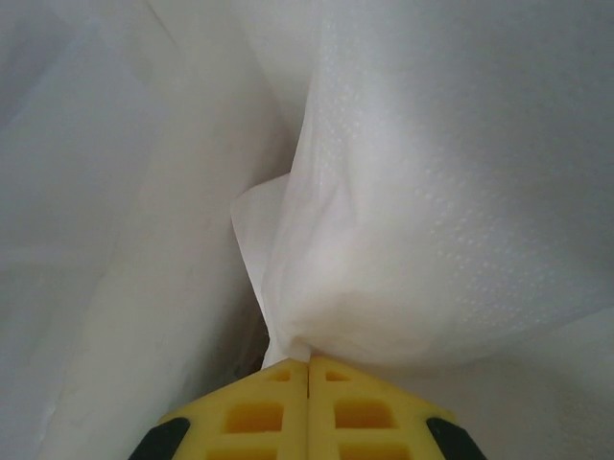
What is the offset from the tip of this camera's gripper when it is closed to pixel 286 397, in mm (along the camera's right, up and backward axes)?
(-5, 5, 23)

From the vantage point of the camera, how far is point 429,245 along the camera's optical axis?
0.078 m

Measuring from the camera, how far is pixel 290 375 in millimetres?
81

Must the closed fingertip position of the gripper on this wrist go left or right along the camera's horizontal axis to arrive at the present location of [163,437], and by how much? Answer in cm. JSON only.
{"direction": "left", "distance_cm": 2.3}

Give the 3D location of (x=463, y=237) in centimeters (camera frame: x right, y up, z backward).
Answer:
(3.1, -0.1, -7.5)

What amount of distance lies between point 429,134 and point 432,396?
69 millimetres

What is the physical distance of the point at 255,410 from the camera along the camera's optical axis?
0.071 metres

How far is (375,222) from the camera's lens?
0.257 feet

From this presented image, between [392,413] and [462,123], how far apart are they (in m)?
0.054

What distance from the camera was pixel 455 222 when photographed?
0.074 meters

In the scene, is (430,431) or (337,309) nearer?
(430,431)

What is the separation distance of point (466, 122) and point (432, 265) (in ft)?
0.096

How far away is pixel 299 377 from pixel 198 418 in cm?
2.3

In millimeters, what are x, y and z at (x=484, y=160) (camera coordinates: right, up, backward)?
(33, 14, -70)

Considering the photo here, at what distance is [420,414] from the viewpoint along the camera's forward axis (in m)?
0.064

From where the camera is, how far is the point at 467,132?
0.069m

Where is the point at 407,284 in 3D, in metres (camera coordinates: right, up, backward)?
(0.022, -0.011, -0.082)

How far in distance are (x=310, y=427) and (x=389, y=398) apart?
17mm

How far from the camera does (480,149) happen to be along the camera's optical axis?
7.0 cm

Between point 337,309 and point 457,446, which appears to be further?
point 337,309

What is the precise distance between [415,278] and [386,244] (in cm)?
1.0

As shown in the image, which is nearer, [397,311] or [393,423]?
[393,423]

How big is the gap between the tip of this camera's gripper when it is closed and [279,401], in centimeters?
2.5

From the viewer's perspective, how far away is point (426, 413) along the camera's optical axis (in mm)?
64
